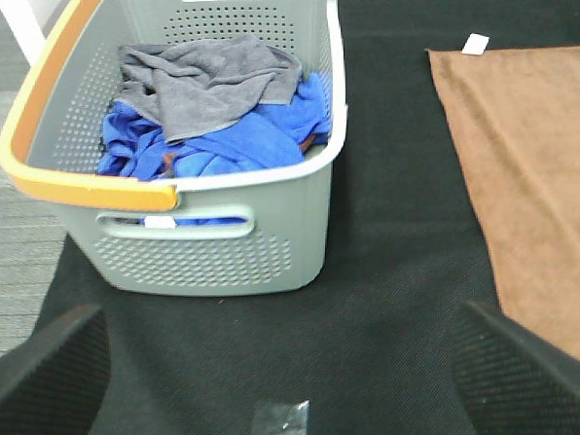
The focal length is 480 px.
the basket at x=51, y=148 sideways distance from gripper: left 19.8 centimetres
